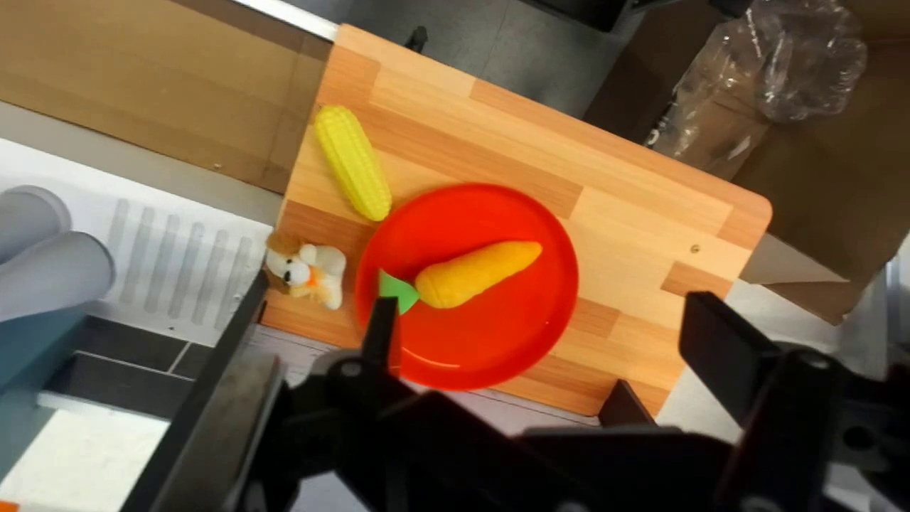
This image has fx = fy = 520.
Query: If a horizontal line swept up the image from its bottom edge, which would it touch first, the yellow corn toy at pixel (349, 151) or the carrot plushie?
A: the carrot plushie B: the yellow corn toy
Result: A: the carrot plushie
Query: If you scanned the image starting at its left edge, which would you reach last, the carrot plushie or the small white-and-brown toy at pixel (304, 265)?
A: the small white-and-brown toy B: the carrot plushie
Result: B: the carrot plushie
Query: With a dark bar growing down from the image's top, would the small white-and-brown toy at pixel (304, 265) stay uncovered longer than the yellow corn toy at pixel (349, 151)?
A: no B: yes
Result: B: yes
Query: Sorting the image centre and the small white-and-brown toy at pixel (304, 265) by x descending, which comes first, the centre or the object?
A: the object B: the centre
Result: B: the centre
